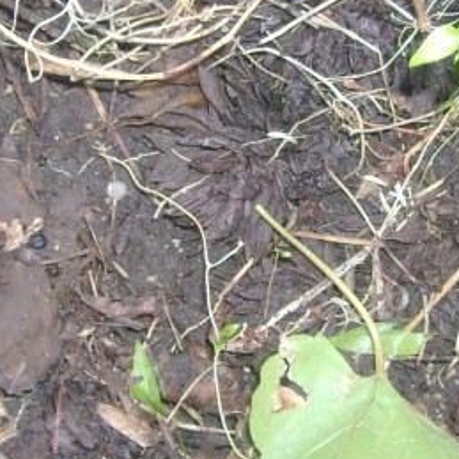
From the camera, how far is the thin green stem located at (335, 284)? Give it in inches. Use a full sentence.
Measured from the camera, the thin green stem located at (335, 284) is 14.7 inches away.

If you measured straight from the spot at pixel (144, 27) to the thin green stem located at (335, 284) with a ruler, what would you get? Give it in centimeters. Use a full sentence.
Measured point to point, the spot at pixel (144, 27) and the thin green stem located at (335, 284) are 7.3 centimeters apart.

